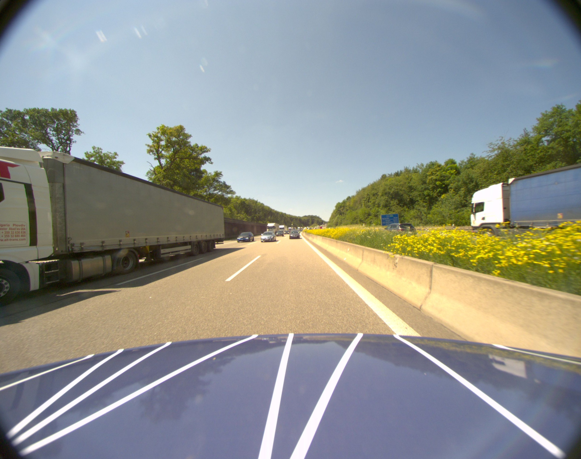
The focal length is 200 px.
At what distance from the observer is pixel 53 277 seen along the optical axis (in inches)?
224

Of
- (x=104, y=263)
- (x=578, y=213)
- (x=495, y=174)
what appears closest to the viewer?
(x=104, y=263)

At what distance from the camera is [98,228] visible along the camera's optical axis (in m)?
6.98

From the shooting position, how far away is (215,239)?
17.1 m

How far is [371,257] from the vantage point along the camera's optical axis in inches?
244

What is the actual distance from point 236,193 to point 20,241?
54622 millimetres

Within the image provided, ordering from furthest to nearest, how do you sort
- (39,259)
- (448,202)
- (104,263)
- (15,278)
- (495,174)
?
(448,202), (495,174), (104,263), (39,259), (15,278)

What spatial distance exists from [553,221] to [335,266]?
11.7 meters

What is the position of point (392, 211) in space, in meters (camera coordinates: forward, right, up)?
(64.90, 32.12, 6.40)

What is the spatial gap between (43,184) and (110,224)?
7.08 feet

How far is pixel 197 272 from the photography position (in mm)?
8596

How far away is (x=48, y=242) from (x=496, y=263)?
995 cm

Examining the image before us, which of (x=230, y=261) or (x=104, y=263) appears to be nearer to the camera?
(x=104, y=263)

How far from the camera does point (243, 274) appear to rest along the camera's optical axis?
7764 millimetres

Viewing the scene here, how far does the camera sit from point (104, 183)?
7.24 metres

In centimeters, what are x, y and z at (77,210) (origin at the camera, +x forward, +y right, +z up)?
(636, -666, 65)

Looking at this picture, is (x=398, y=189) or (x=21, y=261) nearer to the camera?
(x=21, y=261)

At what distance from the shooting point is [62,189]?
5972mm

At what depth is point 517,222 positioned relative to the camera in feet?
39.4

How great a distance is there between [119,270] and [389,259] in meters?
9.53

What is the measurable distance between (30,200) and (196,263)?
21.5 ft

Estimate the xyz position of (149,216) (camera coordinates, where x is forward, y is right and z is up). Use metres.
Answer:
(9.51, -6.64, 0.70)

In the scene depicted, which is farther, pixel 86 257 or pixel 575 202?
pixel 575 202
